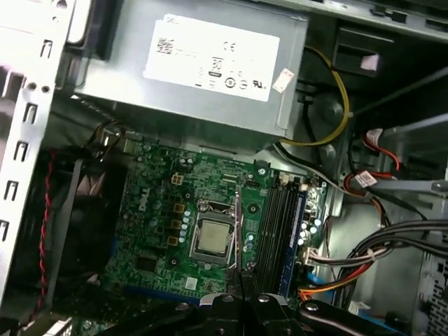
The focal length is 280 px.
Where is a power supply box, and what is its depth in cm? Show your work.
Position in the image: (210, 63)
Endpoints: (110, 53), (294, 85)
Apparent size = √((294 − 110)² + (85 − 53)²) = 187 px
Physical size ≈ 11.7 cm
Distance from the camera = focal length × physical size / apparent size = 280 × 11.7 / 187 = 17.5 cm
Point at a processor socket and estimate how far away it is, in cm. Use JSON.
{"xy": [211, 236], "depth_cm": 30.5}
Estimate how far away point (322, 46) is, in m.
0.227
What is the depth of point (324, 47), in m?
0.229
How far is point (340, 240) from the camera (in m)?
0.331
